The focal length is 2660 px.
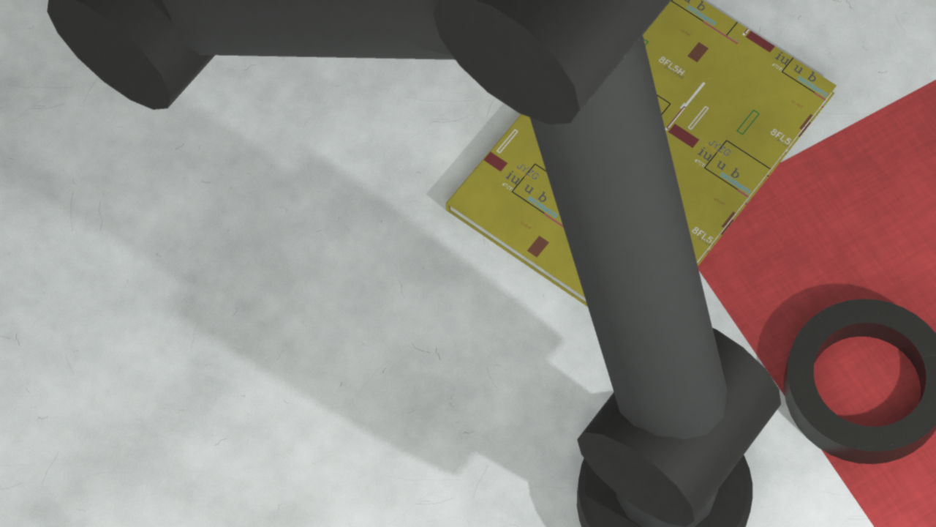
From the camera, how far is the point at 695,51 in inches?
75.31

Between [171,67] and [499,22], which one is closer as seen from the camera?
[499,22]

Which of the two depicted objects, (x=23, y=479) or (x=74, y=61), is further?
(x=74, y=61)

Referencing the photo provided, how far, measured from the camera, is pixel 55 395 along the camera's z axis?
5.943 ft

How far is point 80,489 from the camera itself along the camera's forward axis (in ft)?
5.85

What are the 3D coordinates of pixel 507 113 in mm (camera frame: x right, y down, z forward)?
(28, -107, 1905)

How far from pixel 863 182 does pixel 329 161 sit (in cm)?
37.9

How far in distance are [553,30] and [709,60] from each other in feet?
2.21

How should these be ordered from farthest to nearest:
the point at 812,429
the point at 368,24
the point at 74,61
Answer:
the point at 74,61 → the point at 812,429 → the point at 368,24

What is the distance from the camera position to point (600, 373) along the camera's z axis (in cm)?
182.0

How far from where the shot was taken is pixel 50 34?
193.0cm

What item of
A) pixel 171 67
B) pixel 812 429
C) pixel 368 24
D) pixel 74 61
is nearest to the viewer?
pixel 368 24

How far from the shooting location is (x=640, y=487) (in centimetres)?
163.4

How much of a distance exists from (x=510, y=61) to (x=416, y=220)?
0.59 metres

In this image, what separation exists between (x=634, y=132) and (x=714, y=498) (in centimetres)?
43.9

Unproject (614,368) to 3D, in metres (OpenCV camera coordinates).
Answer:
(0.085, 0.061, 1.551)

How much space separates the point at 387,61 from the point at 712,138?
24.2 cm

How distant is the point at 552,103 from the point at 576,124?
5.0 centimetres

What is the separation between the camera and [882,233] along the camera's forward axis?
1866mm

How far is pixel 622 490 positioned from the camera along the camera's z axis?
1.66 m

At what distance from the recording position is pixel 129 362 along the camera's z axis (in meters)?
1.82

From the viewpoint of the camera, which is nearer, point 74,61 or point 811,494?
point 811,494

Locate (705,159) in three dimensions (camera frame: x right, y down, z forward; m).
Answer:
(0.167, -0.073, 1.876)
